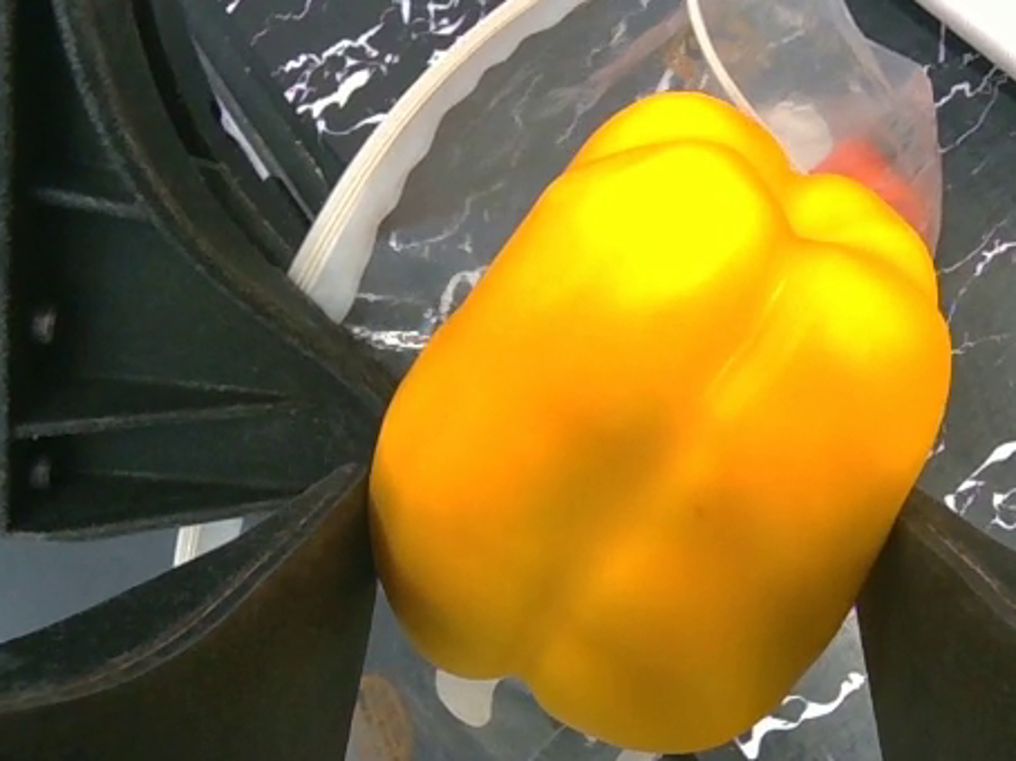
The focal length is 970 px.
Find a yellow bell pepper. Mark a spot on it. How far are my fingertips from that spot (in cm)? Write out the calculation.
Where the fingertips would meet: at (618, 483), depth ≈ 14.9 cm
Yellow bell pepper: at (665, 415), depth ≈ 11.3 cm
Ahead = object depth - fingertip depth = 11.3 - 14.9 = -3.6 cm
Right of the fingertips ≈ 0.6 cm
Down from the fingertips ≈ -1.3 cm
Distance = √(ahead² + right² + down²) = √((-3.6)² + 0.6² + (-1.3)²) = 3.9 cm
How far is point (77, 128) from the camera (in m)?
0.133
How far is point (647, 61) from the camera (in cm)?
17.8
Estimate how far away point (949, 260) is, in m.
0.369
